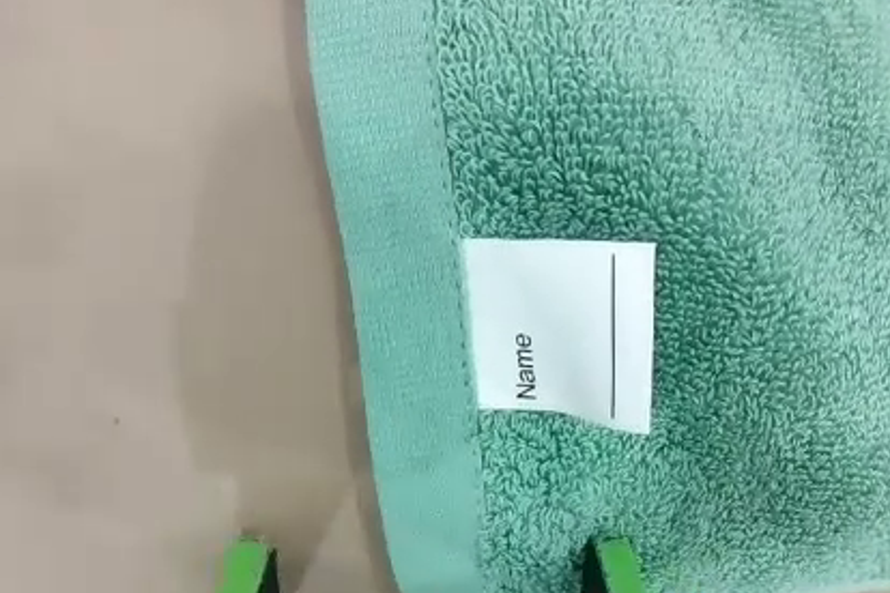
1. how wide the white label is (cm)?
3.0
